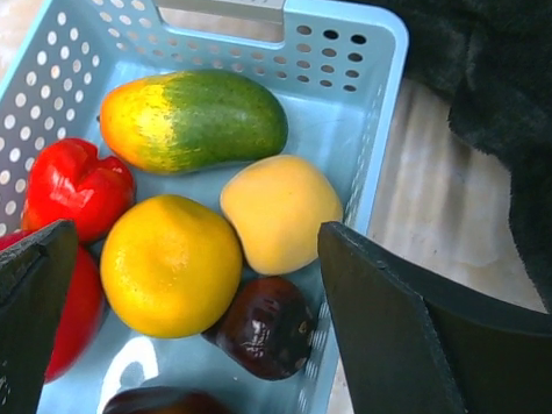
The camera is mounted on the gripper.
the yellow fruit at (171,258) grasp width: 2.9 inches
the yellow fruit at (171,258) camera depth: 9.0 inches
